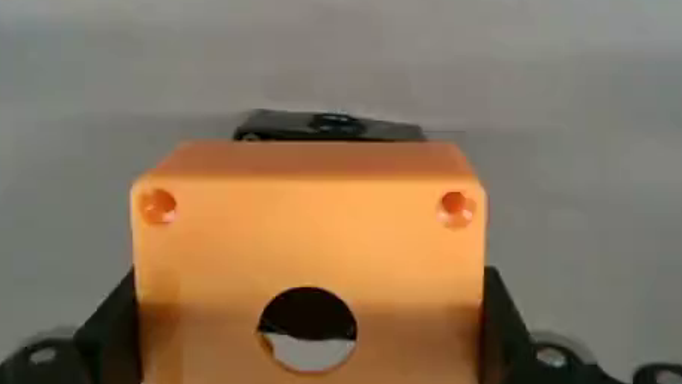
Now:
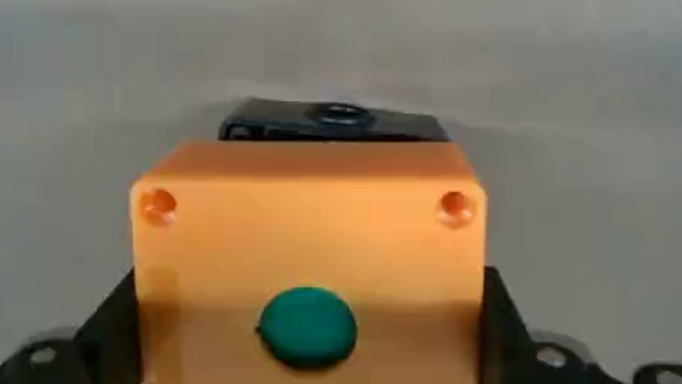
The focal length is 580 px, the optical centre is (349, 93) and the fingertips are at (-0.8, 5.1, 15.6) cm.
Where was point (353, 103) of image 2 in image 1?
[347, 113]
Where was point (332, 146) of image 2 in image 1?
[334, 145]
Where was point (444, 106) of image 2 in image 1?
[431, 115]
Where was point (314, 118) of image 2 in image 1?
[314, 127]
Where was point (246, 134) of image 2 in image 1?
[254, 141]
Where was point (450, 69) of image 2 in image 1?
[435, 83]
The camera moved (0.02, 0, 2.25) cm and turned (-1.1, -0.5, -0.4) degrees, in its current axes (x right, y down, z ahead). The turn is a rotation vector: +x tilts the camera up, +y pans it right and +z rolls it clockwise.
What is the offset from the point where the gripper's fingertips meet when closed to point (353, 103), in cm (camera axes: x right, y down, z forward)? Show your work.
In image 1: (347, 113)
Lens distortion: small
Without the rotation = (347, 113) rotated by (1.1, 0.5, 0.4) degrees = (352, 102)
Disparity in x = 352 − 353 = -1 px, too small to triangulate
Estimated depth ≈ 19.7 cm
Right of the camera = (x − centre x) × depth ÷ focal length = (353 − 349) × 19.7 ÷ 580 = 0.1 cm
Down from the camera = (y − centre y) × depth ÷ focal length = (103 − 93) × 19.7 ÷ 580 = 0.3 cm
Offset = (right, down, depth) − fingertips = (0.1, 0.3, 19.7) − (-0.8, 5.1, 15.6) = (0.9, -4.8, 4.1) cm
Would closing now pinch that exact spot? no
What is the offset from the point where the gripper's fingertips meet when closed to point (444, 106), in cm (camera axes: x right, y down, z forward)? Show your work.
In image 1: (431, 115)
Lens distortion: small
Without the rotation = (431, 115) rotated by (1.1, 0.5, 0.4) degrees = (436, 104)
Disparity in x = 436 − 444 = -8 px, too small to triangulate
Estimated depth ≈ 19.7 cm
Right of the camera = (x − centre x) × depth ÷ focal length = (444 − 349) × 19.7 ÷ 580 = 3.2 cm
Down from the camera = (y − centre y) × depth ÷ focal length = (106 − 93) × 19.7 ÷ 580 = 0.4 cm
Offset = (right, down, depth) − fingertips = (3.2, 0.4, 19.7) − (-0.8, 5.1, 15.6) = (4.0, -4.7, 4.1) cm
Would closing now pinch that exact spot? no
